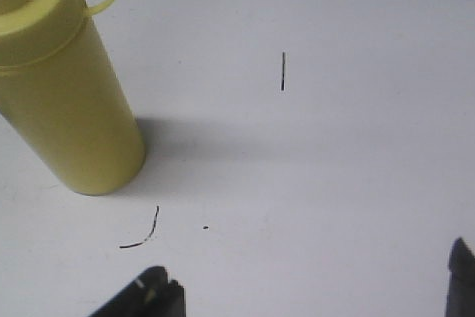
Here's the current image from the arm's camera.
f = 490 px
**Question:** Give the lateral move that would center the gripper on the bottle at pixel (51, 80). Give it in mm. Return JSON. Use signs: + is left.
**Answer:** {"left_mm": 120}

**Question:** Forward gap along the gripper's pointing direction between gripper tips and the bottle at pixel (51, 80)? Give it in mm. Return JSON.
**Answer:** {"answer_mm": 129}

